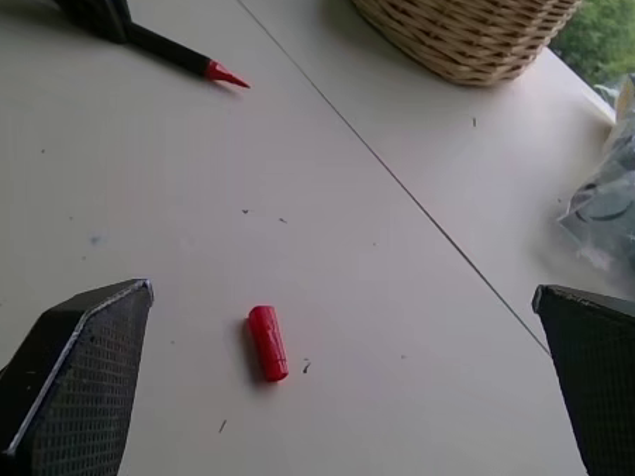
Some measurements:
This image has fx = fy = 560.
Prompt: How far from the camera would you say point 86,365 is, in centimeters? Leave out the unit.
Response: 7.0

Prompt: How far from the camera would you say the cap seen at 266,341 is, in centimeters? Leave out the unit.
Response: 23.1

Prompt: How far from the camera would you say point 276,35 is, in centimeters? Leave out the unit.
Response: 43.2

